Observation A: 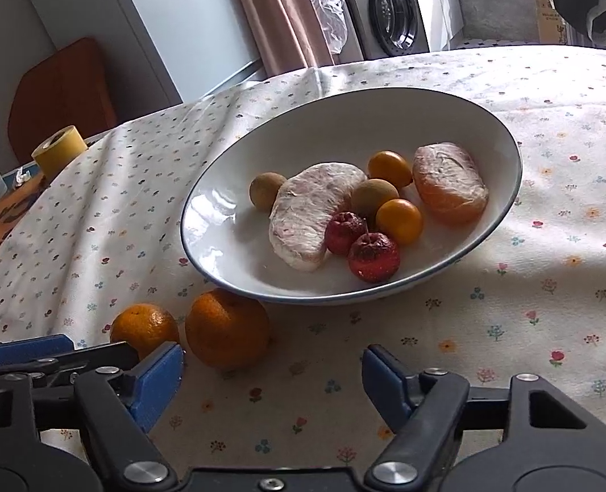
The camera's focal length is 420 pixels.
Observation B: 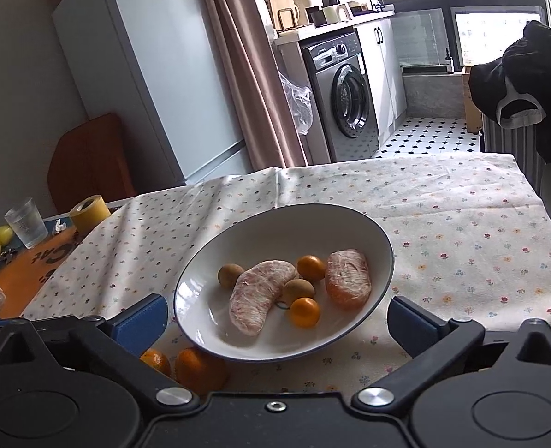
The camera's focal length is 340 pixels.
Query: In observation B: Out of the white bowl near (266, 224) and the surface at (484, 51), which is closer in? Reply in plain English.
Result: The white bowl near (266, 224) sits closer.
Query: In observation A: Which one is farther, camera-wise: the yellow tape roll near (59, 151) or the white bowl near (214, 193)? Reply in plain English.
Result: the yellow tape roll
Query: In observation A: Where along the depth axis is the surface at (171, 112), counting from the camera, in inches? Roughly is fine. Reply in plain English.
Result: 22 inches, roughly.
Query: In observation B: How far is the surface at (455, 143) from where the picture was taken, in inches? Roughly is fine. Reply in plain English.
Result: Depth: 81 inches.
